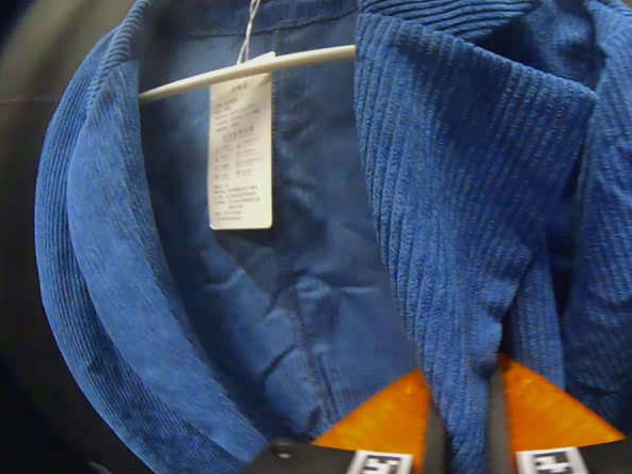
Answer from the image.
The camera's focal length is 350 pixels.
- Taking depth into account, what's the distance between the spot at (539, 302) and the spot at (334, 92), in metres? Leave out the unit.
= 0.14
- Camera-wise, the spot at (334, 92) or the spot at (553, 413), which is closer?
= spot at (553, 413)
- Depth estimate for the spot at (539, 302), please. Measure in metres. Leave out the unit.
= 0.11
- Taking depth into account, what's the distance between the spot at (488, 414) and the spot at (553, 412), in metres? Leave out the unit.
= 0.02
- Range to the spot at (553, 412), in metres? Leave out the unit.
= 0.07
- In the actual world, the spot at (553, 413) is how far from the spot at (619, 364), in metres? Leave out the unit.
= 0.05
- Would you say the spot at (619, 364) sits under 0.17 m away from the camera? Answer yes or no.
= Yes.
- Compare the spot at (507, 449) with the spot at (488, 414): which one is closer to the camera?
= spot at (507, 449)
